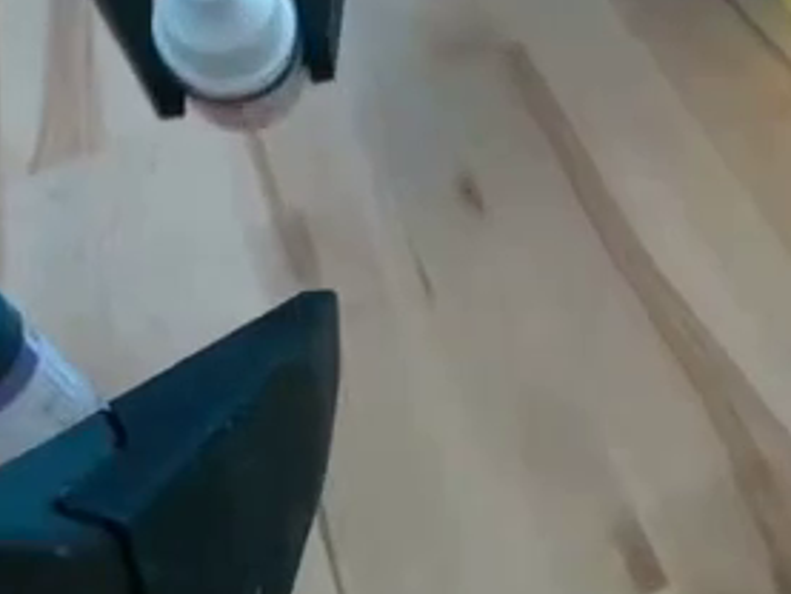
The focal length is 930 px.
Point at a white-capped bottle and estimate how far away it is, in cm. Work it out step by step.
Location: (221, 24)
Opposite edges: (170, 61), (293, 0)
Span in the image = √((293 - 170)² + (61 - 0)²) = 137 px
Real span ≈ 1.7 cm
Distance from the camera = focal length · real span / span in the image = 930 · 1.7 / 137 = 11.5 cm
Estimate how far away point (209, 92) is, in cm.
11.6
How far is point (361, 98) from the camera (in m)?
0.39
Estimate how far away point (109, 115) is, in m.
0.39
